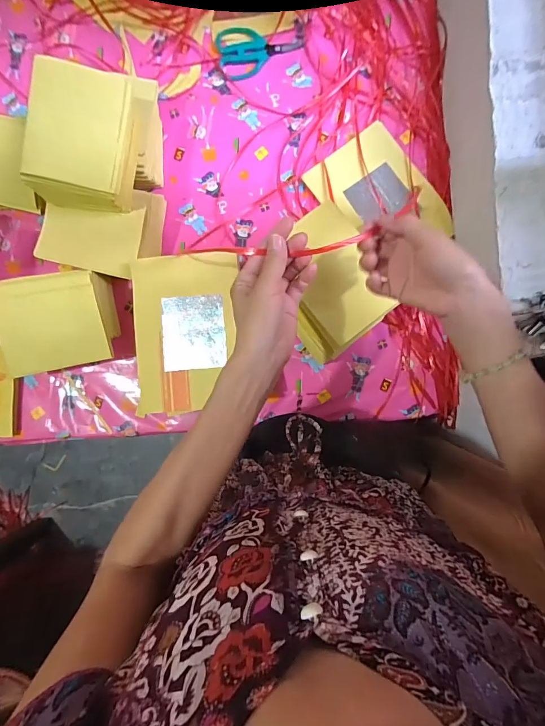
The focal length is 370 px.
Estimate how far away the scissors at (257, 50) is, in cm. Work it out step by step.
Edges: (218, 58), (304, 38)
Actual size parallel to the image plane ≈ 15.2 cm
Size in pixels = sqrt((304 - 218)^2 + (58 - 38)^2) = 88 px
Depth = focal length * actual size / size in pixels = 370 * 15.2 / 88 = 63.9 cm
